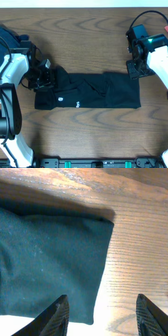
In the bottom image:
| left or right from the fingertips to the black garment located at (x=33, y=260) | Left. |
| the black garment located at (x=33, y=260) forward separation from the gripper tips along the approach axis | 3.5 inches. |
